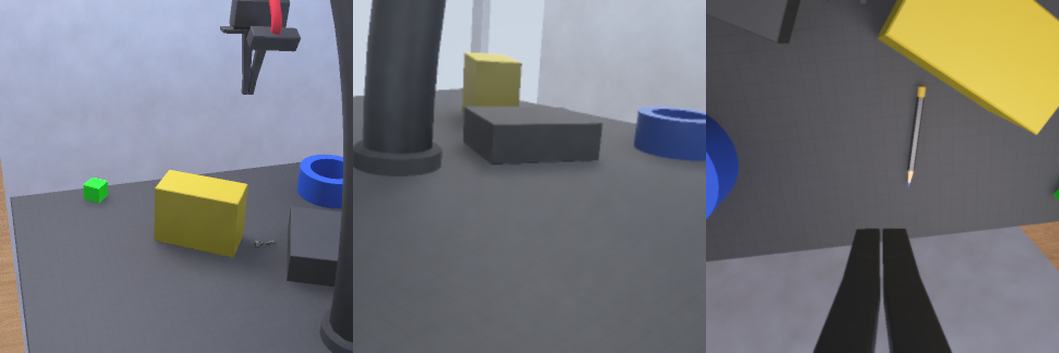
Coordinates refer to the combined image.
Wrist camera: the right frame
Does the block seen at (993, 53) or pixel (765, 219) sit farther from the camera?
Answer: Pixel (765, 219).
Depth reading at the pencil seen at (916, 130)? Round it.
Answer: ~30 centimetres.
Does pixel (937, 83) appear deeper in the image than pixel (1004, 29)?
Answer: Yep.
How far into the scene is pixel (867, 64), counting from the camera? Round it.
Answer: ~28 centimetres.
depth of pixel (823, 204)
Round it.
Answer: ~33 centimetres.
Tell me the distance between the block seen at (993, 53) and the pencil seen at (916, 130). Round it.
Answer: ~12 centimetres.
